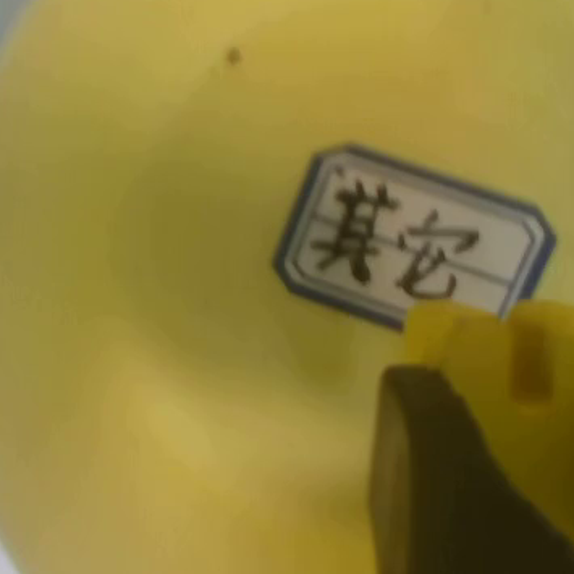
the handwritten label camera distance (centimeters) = 14.8
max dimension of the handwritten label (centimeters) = 3.8
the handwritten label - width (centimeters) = 2.4
